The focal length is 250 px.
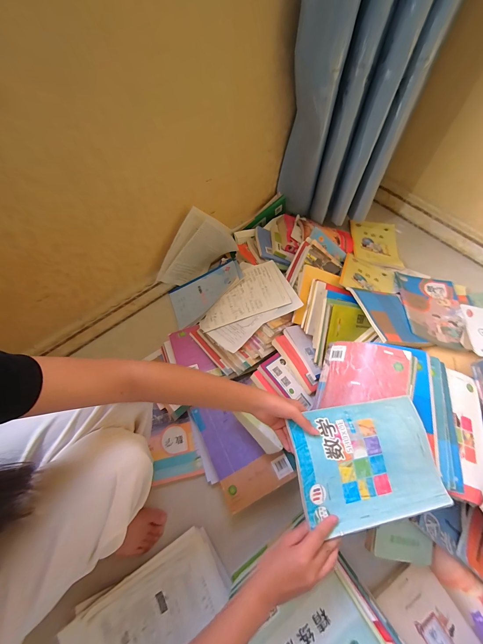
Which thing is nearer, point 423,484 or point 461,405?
point 423,484

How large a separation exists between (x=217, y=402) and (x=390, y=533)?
442 millimetres

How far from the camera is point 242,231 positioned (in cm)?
89.8

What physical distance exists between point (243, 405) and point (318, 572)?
0.25 metres

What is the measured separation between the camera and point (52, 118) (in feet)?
1.40

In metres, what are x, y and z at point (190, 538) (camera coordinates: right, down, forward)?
(-0.113, 0.477, 0.559)

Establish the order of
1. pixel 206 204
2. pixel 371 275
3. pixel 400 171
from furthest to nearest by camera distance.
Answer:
pixel 400 171 → pixel 371 275 → pixel 206 204

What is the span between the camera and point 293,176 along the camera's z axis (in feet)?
2.77

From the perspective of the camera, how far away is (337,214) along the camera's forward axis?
3.027 feet

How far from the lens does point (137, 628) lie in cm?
50.2

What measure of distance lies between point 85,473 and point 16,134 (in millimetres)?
545

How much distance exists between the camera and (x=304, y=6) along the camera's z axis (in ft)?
1.62

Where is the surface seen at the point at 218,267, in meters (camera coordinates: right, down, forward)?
(-0.080, -0.189, 0.885)

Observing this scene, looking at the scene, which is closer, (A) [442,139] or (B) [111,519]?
(B) [111,519]

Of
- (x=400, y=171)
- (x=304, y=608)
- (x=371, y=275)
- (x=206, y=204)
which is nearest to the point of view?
(x=304, y=608)

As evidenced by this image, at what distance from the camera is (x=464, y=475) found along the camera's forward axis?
49.7cm

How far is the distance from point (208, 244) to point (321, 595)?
33.87 inches

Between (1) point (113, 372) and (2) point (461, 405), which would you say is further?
(2) point (461, 405)

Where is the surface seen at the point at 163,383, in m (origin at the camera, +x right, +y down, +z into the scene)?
(-0.108, 0.085, 0.351)

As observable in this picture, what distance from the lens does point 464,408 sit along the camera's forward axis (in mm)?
555

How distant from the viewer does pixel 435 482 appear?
44.5cm

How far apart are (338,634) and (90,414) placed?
53.7cm

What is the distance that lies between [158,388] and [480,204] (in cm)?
113.1
